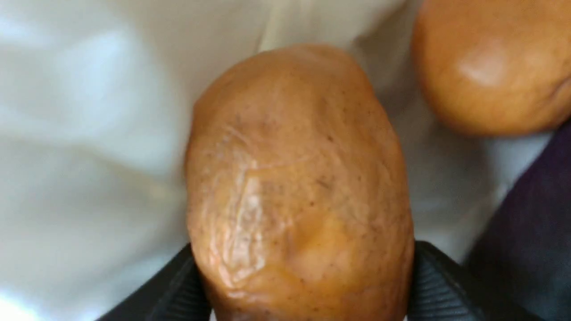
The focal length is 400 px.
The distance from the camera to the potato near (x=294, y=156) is 0.082 m.
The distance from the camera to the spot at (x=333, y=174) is 0.082 m.
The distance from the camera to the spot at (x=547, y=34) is 0.099 m.
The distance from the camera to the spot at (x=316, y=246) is 0.082 m.
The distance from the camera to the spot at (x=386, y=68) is 0.137 m.
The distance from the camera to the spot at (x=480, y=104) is 0.110 m.
